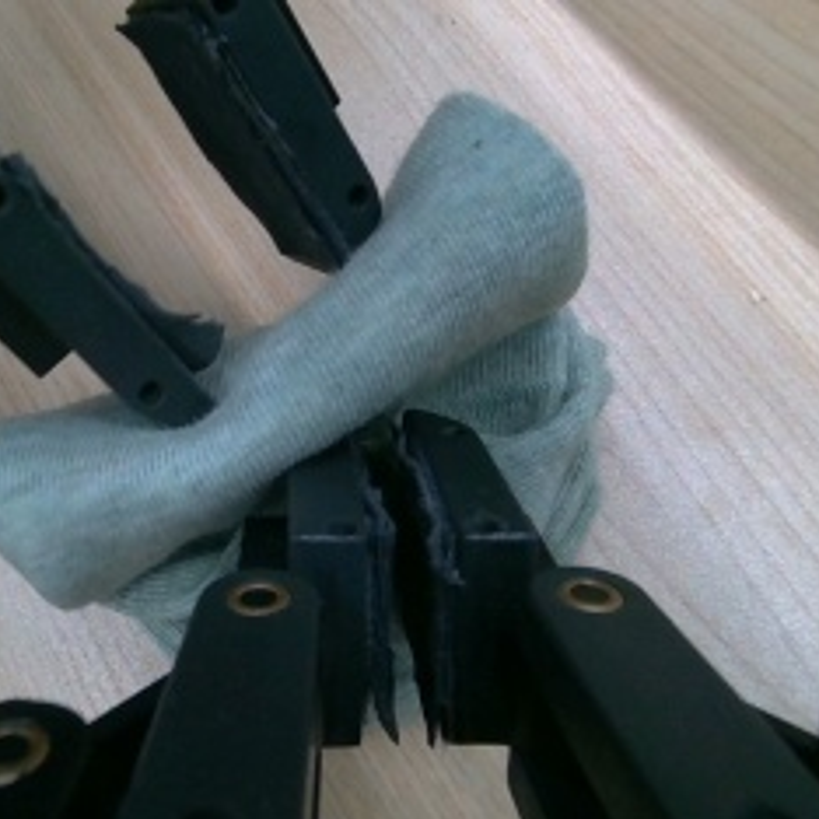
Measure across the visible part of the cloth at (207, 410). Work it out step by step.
True size ~ 7.0 cm
Edges: (4, 554), (562, 161)
Size in pixels = sqrt((562 - 4)**2 + (554 - 161)**2) = 683 px
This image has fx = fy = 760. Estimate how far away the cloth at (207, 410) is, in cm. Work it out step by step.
Distance from the camera = focal length * true size / size in pixels = 760 * 7.0 / 683 = 7.8 cm
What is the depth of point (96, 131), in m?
0.154
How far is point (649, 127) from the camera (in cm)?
14.3
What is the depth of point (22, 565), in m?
0.078
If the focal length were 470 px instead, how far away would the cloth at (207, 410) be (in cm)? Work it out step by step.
Distance from the camera = focal length * true size / size in pixels = 470 * 7.0 / 683 = 4.8 cm
